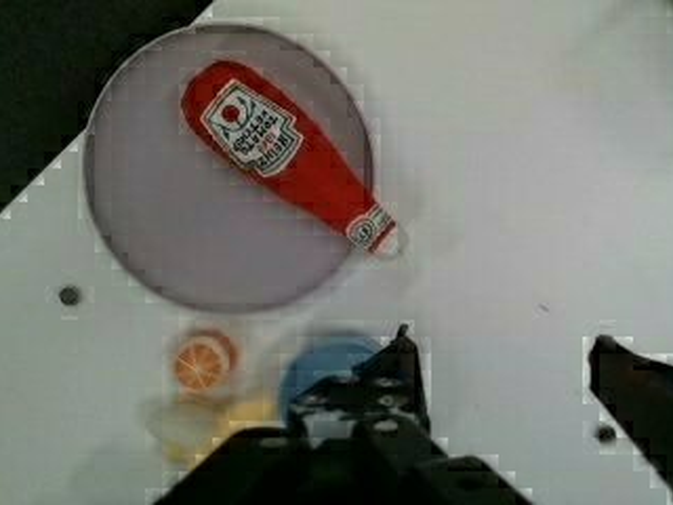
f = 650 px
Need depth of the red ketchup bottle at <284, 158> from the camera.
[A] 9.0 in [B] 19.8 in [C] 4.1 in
[B]
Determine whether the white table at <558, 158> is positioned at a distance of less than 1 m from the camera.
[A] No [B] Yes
[B]
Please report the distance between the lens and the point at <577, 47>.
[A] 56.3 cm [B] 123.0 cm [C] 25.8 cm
[A]
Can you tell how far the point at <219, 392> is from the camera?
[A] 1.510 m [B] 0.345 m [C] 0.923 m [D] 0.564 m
[D]
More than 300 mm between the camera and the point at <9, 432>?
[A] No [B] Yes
[B]
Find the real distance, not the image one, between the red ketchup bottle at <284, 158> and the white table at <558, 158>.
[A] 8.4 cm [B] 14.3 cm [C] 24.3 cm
[C]
